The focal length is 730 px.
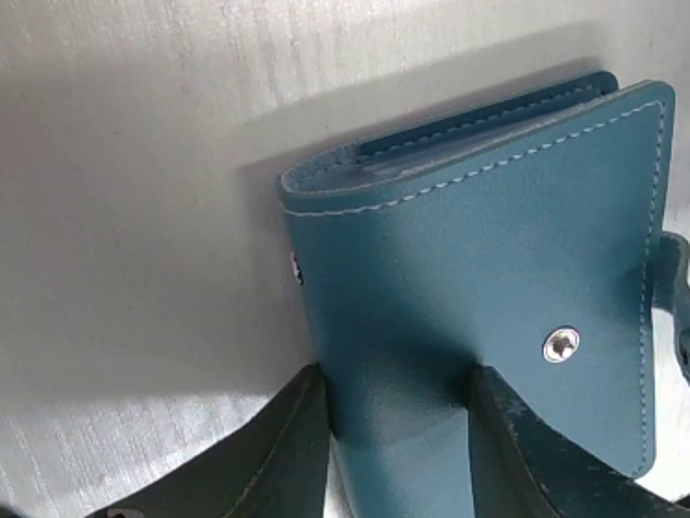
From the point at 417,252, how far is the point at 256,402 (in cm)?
4.8

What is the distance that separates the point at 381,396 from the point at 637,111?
0.242 ft

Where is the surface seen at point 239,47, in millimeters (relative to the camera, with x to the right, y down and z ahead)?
(-17, -33, 117)

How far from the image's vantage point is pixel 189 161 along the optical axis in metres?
0.122

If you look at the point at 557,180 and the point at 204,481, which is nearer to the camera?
the point at 204,481

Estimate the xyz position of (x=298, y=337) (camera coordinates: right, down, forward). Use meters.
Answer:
(-0.010, 0.016, 0.145)

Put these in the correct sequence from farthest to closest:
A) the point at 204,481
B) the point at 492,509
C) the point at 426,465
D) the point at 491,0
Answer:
the point at 426,465
the point at 491,0
the point at 492,509
the point at 204,481

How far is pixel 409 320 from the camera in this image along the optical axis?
0.439ft

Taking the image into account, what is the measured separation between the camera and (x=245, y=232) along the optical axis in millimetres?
131

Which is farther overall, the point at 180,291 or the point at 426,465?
the point at 426,465

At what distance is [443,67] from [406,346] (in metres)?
0.052

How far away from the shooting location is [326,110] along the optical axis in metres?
0.127

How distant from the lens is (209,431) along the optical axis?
146 millimetres

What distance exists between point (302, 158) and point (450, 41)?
0.034 m

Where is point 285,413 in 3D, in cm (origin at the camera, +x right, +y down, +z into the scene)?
(-1.0, 2.4, 11.2)

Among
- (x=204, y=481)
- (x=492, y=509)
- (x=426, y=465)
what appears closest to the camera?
(x=204, y=481)

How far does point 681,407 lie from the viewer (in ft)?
0.689

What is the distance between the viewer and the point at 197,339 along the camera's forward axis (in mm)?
136

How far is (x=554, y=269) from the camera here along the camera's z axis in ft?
0.468

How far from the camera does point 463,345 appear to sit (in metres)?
0.142

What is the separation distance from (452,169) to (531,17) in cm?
3.5
